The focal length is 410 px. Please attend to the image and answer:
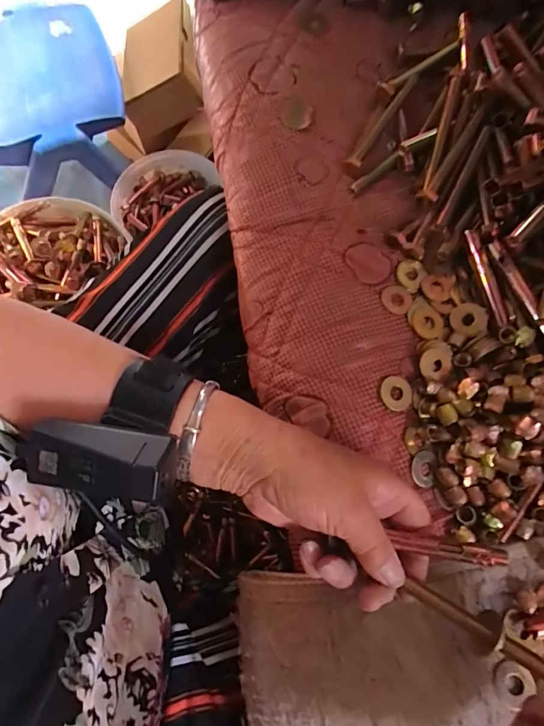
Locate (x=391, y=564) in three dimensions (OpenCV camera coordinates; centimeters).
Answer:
(6.7, 11.3, 23.0)

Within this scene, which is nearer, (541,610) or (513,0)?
(541,610)

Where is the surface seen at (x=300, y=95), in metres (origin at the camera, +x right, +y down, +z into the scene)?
(0.024, -0.228, 0.349)

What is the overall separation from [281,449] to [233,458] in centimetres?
2.8

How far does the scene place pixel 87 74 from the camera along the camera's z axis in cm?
64.1

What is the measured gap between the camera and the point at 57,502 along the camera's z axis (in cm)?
22.3

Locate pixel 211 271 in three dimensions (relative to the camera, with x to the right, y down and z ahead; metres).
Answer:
(-0.056, -0.085, 0.378)

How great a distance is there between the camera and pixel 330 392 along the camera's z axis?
0.29 meters

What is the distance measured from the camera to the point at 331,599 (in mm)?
262

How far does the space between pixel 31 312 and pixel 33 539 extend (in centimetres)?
12.5

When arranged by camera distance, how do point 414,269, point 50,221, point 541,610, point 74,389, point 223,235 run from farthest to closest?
point 50,221 > point 223,235 > point 414,269 > point 541,610 > point 74,389

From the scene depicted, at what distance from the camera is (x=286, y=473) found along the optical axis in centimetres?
21.5

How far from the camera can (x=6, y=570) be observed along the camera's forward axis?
0.18 m

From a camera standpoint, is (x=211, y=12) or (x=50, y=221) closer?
(x=211, y=12)

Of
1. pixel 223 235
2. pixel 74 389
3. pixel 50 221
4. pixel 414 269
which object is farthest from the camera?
pixel 50 221

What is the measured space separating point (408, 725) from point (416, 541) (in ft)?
0.35

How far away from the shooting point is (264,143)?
34.7cm

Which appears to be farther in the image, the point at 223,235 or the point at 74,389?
the point at 223,235

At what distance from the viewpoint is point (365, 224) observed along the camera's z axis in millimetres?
335

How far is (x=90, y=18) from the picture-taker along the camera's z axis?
25.86 inches

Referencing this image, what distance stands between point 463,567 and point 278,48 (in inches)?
17.48

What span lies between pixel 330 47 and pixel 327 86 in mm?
58

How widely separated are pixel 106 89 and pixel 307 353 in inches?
24.28
